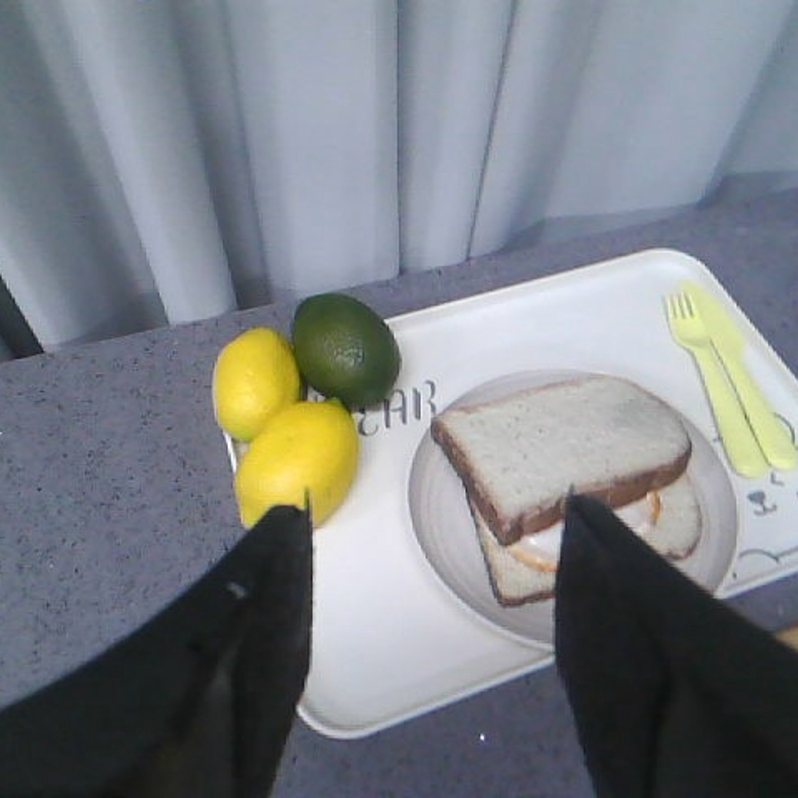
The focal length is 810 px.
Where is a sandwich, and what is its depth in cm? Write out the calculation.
Location: (591, 433)
Edge pixels: (471, 511), (690, 446)
Apparent span = √((690 - 471)² + (511 - 446)²) = 228 px
Actual span ≈ 13.2 cm
Depth = focal length · actual span / apparent span = 810 · 13.2 / 228 = 46.9 cm
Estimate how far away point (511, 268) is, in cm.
64.3
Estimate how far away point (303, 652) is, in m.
0.109
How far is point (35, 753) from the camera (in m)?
0.061
